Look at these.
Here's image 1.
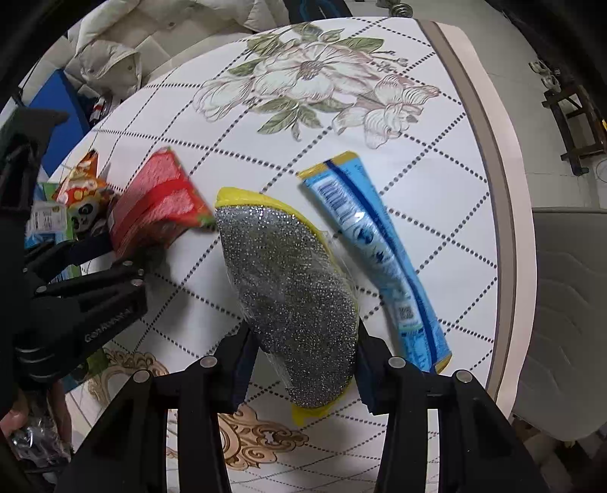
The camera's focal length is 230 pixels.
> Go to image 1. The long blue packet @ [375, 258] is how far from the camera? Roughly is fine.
13 centimetres
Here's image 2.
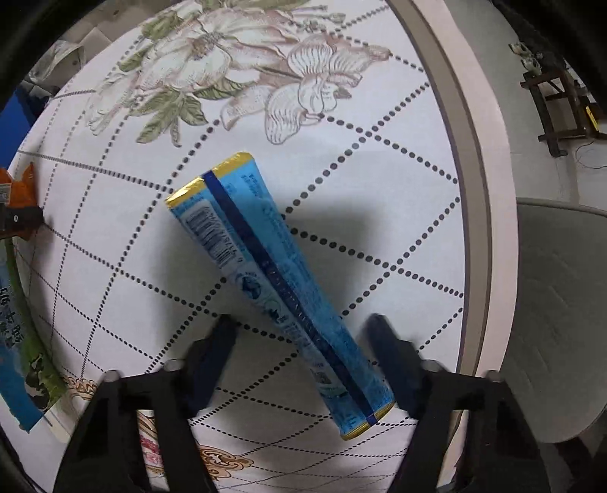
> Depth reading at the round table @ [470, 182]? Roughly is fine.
10 centimetres
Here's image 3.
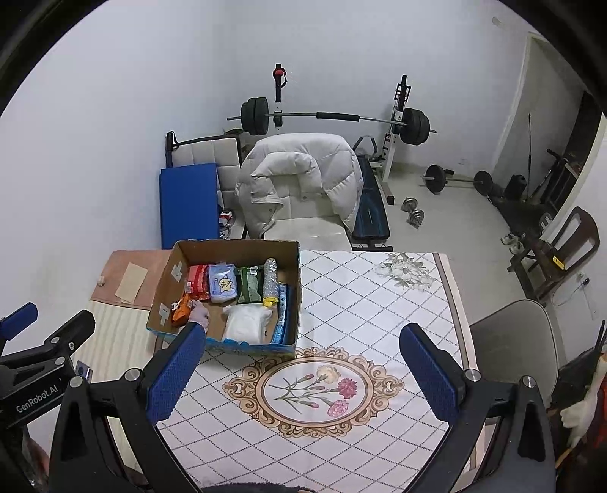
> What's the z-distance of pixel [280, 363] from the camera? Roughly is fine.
48 centimetres
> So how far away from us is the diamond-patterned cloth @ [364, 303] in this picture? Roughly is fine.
57 centimetres
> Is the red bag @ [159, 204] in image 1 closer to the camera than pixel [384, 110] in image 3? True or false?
true
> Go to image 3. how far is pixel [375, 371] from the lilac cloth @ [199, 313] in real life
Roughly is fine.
42 centimetres
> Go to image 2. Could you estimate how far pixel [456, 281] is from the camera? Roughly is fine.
11 centimetres
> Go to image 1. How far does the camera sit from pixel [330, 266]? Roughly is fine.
9 centimetres
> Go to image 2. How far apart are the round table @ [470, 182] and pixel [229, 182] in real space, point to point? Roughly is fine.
12 centimetres
